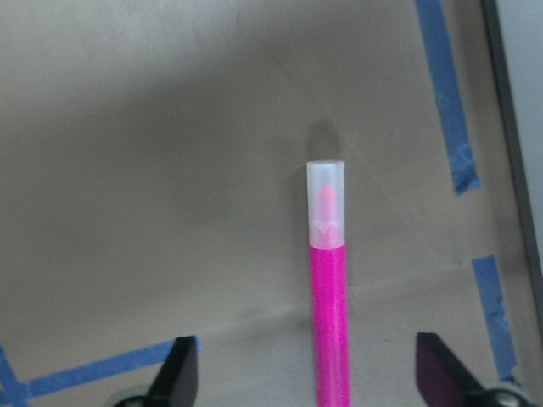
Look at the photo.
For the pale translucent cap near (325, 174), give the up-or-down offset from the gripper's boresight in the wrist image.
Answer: 0.069 metres up
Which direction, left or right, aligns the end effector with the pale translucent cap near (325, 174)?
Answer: right
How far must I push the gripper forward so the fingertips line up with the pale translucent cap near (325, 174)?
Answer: 0.027 metres
